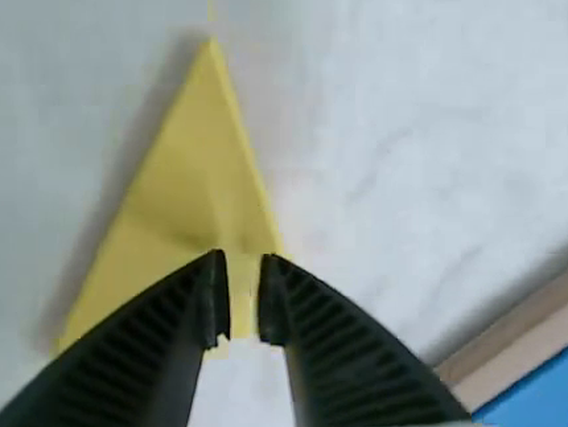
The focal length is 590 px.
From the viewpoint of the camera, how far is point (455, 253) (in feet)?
0.482

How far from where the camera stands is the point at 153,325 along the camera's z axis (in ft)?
0.345

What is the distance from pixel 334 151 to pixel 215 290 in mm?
41

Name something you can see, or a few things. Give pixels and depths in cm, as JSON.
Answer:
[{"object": "yellow triangle", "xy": [197, 179], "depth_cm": 13.5}]

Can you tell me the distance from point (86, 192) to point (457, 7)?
9.0 cm

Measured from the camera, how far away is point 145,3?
11.8 centimetres

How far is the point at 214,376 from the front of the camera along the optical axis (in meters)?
0.163

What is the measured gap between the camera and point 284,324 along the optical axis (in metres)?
0.110

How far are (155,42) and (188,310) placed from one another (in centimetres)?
5.5

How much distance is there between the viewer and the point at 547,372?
0.146 m

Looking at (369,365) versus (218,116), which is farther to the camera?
(218,116)

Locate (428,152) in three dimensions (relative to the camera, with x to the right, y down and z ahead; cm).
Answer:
(3.2, -1.4, 13.5)

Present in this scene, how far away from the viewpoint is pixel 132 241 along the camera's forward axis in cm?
14.3

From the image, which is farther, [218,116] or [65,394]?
[218,116]

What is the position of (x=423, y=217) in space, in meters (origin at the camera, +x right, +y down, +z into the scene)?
(0.033, 0.001, 0.142)

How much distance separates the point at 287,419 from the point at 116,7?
118 millimetres

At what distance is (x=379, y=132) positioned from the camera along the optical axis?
132 millimetres

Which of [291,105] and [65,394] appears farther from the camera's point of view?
[291,105]
